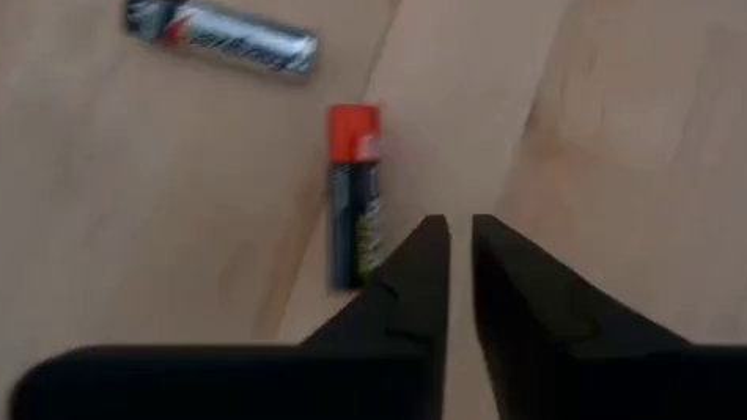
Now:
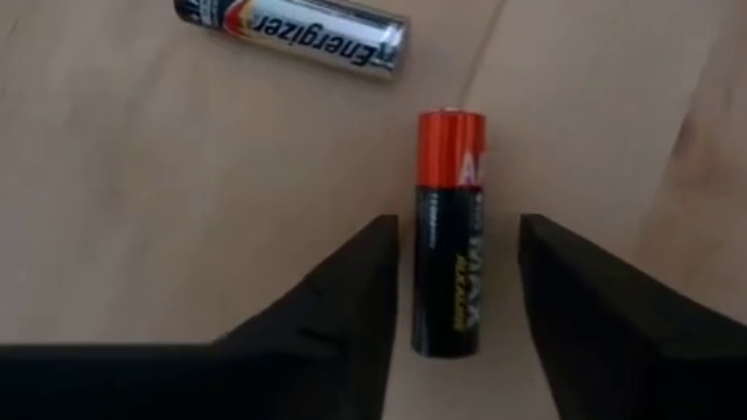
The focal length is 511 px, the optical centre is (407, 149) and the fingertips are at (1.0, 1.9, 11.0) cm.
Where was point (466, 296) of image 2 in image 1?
[366, 247]
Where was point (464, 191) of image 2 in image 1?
[366, 165]
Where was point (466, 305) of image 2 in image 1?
[367, 254]
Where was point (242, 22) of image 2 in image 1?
[181, 37]
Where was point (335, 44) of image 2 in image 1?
[259, 54]
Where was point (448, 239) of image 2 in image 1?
[353, 202]
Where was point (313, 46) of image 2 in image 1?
[240, 55]
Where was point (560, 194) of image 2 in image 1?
[439, 165]
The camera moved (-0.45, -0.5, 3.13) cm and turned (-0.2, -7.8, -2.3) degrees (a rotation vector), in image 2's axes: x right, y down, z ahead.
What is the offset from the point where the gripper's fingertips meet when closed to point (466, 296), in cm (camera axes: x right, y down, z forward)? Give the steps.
In image 1: (366, 247)
Lens distortion: small
Corrected for the turn = (366, 247) rotated by (0.2, 7.8, 2.3) degrees = (432, 245)
Shift in y = 245 - 296 = -51 px
Pixels from centre = 245 - 149 = 96 px
Depth = (focal length * move down - pixels from centre * move ahead) / shift = (511 * (-0.5) - 96 * 3.13) / (-51) = (-255.5 - 300.48) / (-51) = -555.98 / (-51) = 10.9 cm
Right of the camera = (x - centre x) * depth / focal length = (466 - 407) * 10.9 / 511 = 1.3 cm
Down from the camera = (y - centre y) * depth / focal length = (296 - 149) * 10.9 / 511 = 3.1 cm
Offset = (right, down, depth) - fingertips = (1.3, 3.1, 10.9) - (1.0, 1.9, 11.0) = (0.3, 1.2, -0.1) cm
Between the fingers? maybe
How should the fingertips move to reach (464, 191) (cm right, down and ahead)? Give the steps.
In image 1: (366, 165)
Lens distortion: small
Corrected for the turn = (366, 165) rotated by (0.2, 7.8, 2.3) degrees = (435, 163)
Shift in x = 435 - 464 = -29 px
Pixels from centre = 435 - 407 = 28 px
Depth = (focal length * move right - pixels from centre * move ahead) / shift = (511 * (-0.45) - 28 * 3.13) / (-29) = (-229.95 - 87.64) / (-29) = -317.59 / (-29) = 11.0 cm
Right of the camera = (x - centre x) * depth / focal length = (464 - 407) * 11.0 / 511 = 1.2 cm
Down from the camera = (y - centre y) * depth / focal length = (191 - 149) * 11.0 / 511 = 0.9 cm
Offset = (right, down, depth) - fingertips = (1.2, 0.9, 11.0) - (1.0, 1.9, 11.0) = (0.2, -1.0, 0.0) cm
Between the fingers? yes
